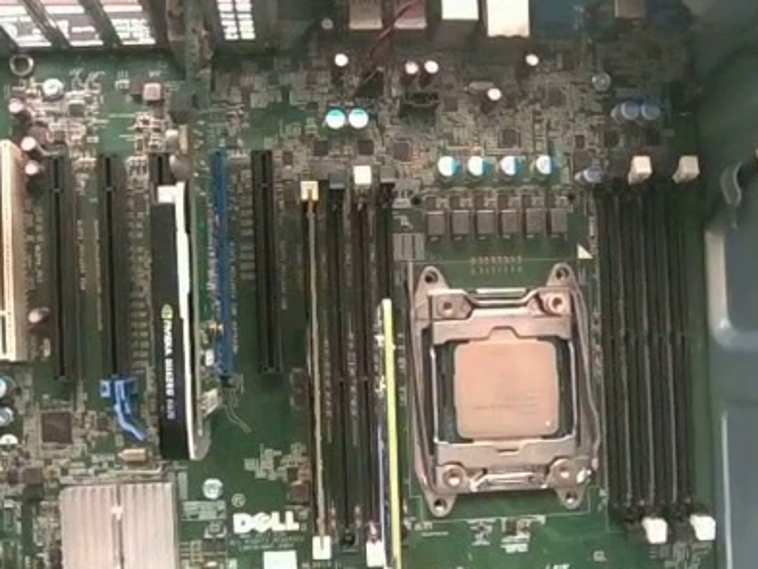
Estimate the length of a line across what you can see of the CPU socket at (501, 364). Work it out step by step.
Physical size ≈ 8.3 cm
Edge pixels: (497, 290), (508, 490)
Apparent size = √((508 − 497)² + (490 − 290)²) = 200 px
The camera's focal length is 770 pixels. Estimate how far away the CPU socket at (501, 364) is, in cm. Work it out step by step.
Distance from the camera = focal length × physical size ÷ apparent size = 770 × 8.3 ÷ 200 = 32.0 cm
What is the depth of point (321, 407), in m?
0.311
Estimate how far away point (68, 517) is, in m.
0.296
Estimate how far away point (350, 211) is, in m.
0.312
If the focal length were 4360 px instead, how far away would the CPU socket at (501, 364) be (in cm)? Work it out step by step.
Distance from the camera = focal length × physical size ÷ apparent size = 4360 × 8.3 ÷ 200 = 180.9 cm
